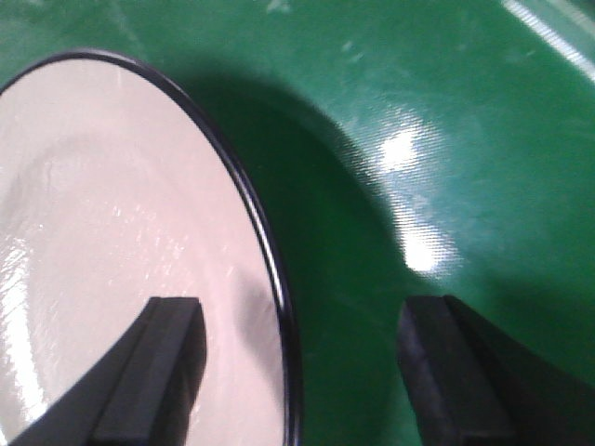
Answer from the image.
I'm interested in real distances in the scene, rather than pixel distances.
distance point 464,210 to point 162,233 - 10.9 cm
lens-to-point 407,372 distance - 9.8 cm
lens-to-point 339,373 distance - 16.0 cm
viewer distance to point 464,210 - 14.0 cm
